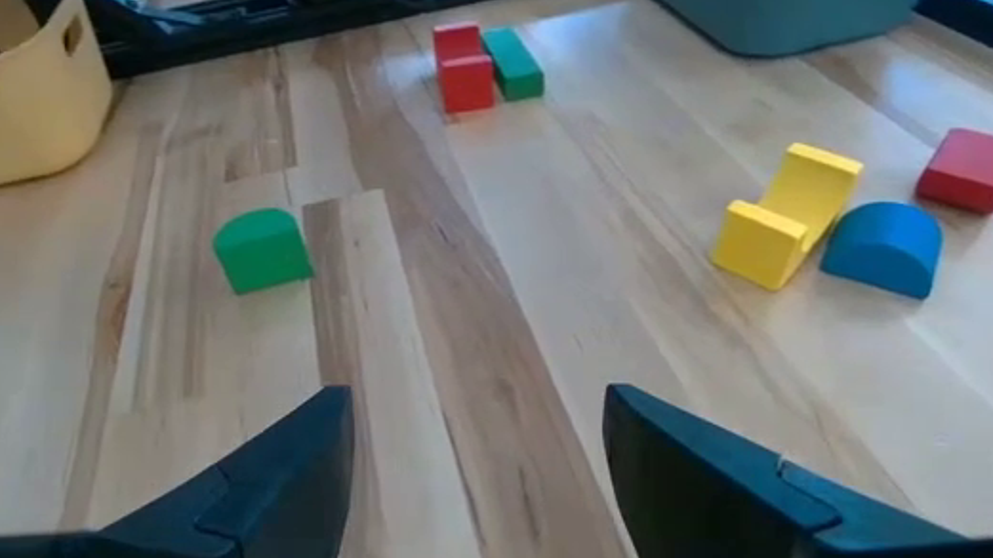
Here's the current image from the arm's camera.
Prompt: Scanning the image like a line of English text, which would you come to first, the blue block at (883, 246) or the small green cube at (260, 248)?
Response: the small green cube

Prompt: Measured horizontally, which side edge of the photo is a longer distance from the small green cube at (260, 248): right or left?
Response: right

